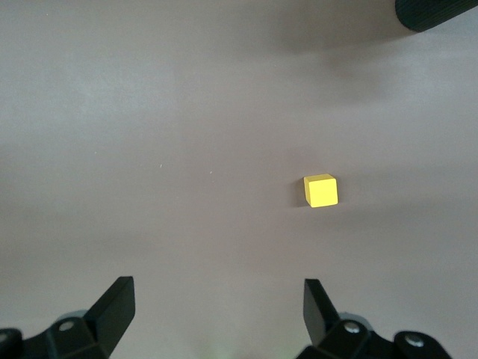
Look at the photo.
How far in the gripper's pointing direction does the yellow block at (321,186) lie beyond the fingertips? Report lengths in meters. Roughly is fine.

0.36 m

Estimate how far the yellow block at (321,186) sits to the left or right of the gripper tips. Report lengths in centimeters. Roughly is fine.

16 cm to the right

